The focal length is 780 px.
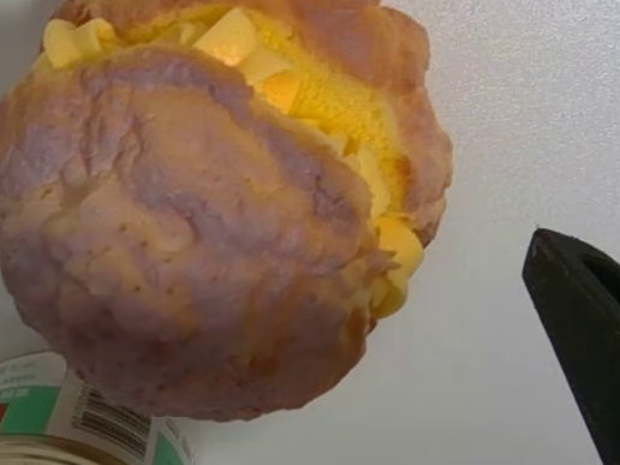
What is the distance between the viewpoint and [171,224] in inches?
3.92

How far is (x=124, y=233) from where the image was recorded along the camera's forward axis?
0.329 feet

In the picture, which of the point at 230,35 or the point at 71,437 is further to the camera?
the point at 71,437

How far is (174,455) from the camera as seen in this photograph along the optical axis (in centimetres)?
16.2

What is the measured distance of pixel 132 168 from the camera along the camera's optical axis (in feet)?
0.326

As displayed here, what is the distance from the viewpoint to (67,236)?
0.332 feet

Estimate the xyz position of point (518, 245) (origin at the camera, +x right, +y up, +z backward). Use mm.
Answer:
(42, -3, -170)

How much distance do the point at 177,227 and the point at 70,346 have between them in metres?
0.025

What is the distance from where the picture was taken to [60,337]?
107mm

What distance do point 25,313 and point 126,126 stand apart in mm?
33

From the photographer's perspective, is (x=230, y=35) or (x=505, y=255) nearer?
(x=230, y=35)

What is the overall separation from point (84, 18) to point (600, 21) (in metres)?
0.093

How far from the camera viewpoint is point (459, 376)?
0.184 m

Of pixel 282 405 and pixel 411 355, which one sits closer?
pixel 282 405

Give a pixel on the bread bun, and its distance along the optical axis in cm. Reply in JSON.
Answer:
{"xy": [206, 189], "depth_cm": 9.9}

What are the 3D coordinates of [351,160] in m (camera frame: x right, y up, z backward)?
(0.005, 0.010, -0.109)

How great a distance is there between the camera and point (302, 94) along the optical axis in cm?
11.0

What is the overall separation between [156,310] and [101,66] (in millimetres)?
34
